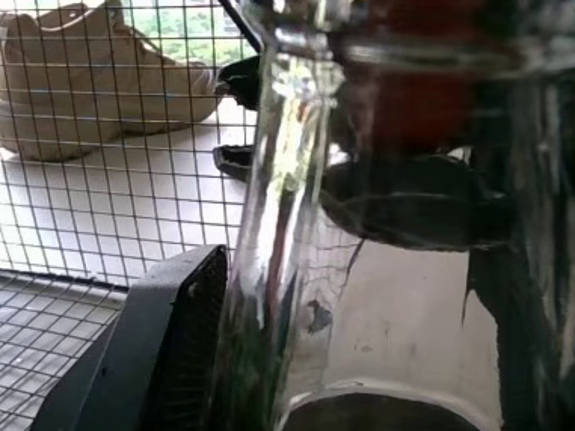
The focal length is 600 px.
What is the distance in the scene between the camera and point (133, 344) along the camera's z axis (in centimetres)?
6.8

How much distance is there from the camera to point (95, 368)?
0.218 feet

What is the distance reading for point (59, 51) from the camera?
1.737 ft

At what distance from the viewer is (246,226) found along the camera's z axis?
0.213 ft

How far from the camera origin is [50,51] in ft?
1.722

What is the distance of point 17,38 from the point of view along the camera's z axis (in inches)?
19.68

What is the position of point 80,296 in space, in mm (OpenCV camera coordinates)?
(-106, 41, 307)

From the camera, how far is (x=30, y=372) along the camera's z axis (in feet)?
0.846

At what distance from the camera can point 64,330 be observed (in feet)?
0.920

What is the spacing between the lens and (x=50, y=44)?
0.523 metres
